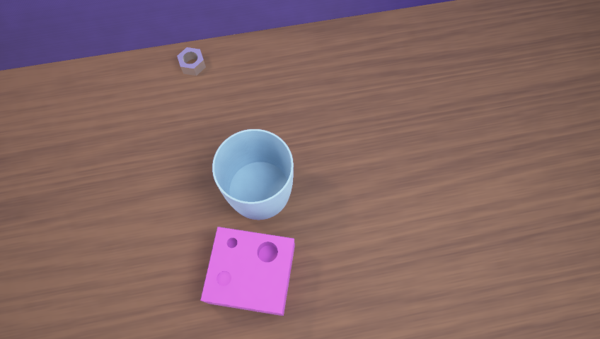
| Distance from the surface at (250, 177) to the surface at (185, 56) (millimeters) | 199 millimeters |
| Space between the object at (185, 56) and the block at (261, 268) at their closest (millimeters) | 229 millimeters |
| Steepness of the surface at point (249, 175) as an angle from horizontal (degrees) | 0 deg |
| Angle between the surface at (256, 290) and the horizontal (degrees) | 0 deg |
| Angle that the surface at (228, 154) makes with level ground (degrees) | 88 deg |
